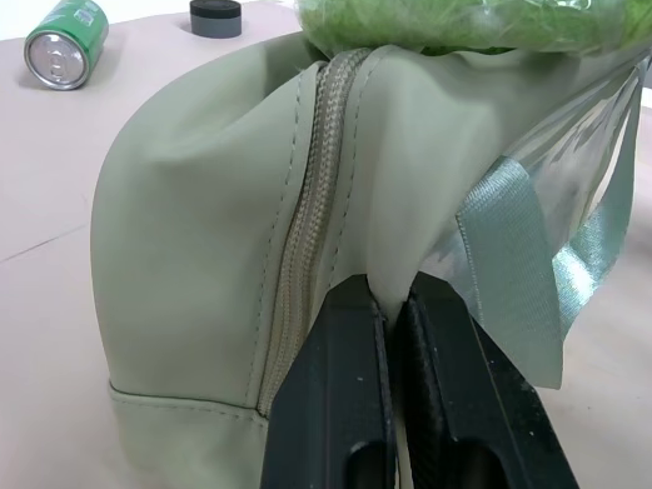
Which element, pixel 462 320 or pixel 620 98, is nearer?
pixel 462 320

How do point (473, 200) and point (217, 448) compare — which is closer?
point (473, 200)

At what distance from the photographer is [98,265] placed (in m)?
0.115

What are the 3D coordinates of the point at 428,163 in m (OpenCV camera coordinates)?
(0.018, -0.014, 0.086)

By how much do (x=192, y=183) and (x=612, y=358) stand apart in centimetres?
23.6

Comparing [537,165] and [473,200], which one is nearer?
[473,200]

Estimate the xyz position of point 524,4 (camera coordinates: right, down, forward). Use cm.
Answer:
(3.4, -4.1, 8.4)

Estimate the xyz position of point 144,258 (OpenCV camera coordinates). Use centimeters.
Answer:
(-4.1, 0.3, 11.2)

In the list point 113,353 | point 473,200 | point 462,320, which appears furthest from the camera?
point 113,353

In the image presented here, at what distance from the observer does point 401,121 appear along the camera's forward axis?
0.287ft

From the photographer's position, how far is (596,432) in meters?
0.208

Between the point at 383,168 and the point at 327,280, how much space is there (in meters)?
0.027

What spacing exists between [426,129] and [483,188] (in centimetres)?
2.1

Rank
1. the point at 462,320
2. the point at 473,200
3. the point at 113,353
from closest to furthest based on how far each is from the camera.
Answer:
the point at 462,320
the point at 473,200
the point at 113,353

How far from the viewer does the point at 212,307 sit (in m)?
0.113

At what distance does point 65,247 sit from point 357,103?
0.241 meters

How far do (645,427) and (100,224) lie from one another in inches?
9.25

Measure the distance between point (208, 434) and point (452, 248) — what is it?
0.257ft

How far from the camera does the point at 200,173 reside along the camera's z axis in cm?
10.2

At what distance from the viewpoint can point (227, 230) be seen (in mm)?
107

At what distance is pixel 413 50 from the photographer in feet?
0.321

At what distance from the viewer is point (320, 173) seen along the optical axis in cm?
9.7

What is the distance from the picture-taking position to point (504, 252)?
0.361ft
